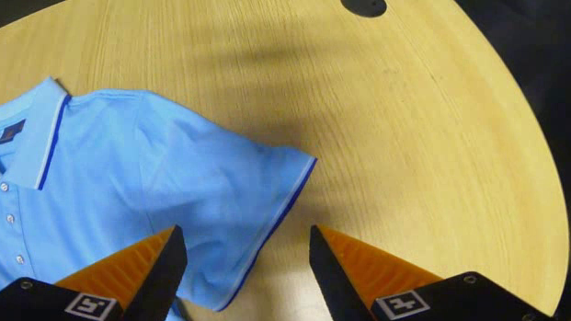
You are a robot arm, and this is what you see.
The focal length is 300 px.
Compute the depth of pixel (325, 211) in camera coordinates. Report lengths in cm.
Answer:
21.4
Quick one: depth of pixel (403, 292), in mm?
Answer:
91
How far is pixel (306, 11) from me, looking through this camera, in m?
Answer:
0.271
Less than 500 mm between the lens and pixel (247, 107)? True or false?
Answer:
True.
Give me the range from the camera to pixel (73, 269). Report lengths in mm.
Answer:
174
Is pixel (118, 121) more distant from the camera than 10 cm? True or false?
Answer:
True.
